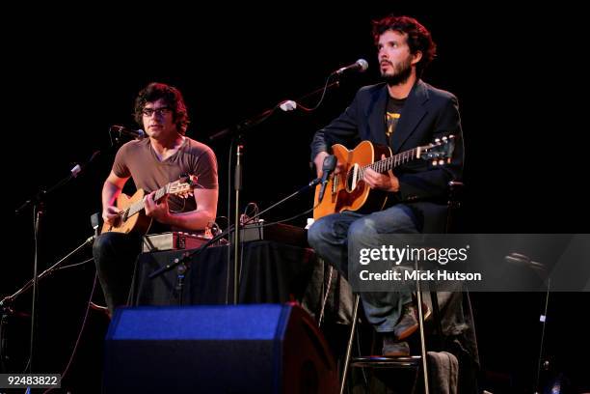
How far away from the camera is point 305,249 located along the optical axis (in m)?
3.87

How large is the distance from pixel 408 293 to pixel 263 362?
4.13 ft

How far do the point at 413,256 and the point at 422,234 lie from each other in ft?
0.46

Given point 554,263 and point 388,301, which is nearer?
point 388,301

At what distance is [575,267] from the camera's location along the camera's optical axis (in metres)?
4.50

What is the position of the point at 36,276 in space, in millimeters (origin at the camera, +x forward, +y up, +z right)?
(4309, -528, -1719)

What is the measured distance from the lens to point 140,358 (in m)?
2.36

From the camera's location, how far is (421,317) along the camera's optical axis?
9.95 feet

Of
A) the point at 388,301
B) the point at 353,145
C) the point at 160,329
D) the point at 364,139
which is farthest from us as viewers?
the point at 353,145

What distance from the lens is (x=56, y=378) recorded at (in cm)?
447

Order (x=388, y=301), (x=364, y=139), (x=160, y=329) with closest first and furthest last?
(x=160, y=329) → (x=388, y=301) → (x=364, y=139)

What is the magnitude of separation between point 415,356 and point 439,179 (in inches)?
35.9

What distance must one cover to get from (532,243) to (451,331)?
55.4 inches

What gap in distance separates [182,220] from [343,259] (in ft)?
4.69

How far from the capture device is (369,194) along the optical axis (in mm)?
3504

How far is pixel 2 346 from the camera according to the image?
4.88m

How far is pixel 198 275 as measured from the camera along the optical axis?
3.89m

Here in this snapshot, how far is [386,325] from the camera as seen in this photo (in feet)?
10.4

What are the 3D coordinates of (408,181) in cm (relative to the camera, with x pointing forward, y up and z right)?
(336, 8, 59)

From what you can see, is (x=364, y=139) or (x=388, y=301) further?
(x=364, y=139)

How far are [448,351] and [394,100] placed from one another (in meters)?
1.45

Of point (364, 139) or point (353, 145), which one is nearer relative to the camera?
point (364, 139)

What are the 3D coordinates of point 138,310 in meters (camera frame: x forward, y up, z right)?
(2.49, -0.43, -0.60)
